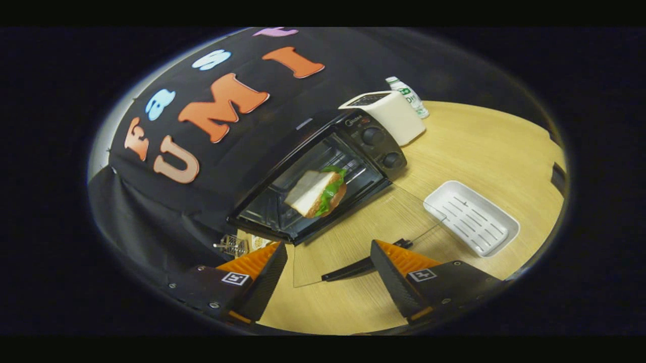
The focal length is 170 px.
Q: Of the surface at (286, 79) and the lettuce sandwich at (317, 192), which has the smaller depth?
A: the lettuce sandwich at (317, 192)
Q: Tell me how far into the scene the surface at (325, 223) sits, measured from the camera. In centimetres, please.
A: ~34.8 cm
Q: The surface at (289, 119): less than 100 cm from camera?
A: yes
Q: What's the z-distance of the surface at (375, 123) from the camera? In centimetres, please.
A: ~24.0 cm
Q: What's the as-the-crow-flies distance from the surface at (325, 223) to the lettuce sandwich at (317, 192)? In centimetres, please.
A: ~8.9 cm
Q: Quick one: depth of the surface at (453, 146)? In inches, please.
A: ~10.4 in
